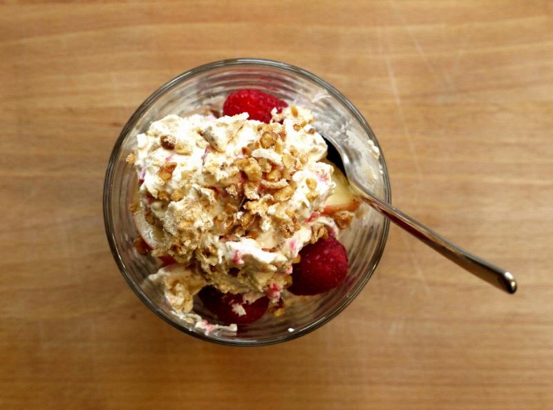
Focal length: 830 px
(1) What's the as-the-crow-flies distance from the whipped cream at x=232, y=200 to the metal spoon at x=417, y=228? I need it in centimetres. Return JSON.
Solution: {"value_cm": 5.8}
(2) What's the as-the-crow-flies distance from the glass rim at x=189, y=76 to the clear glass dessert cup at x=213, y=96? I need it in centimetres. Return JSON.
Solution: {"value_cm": 1.8}
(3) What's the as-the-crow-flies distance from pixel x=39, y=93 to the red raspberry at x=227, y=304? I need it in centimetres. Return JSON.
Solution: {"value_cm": 11.2}
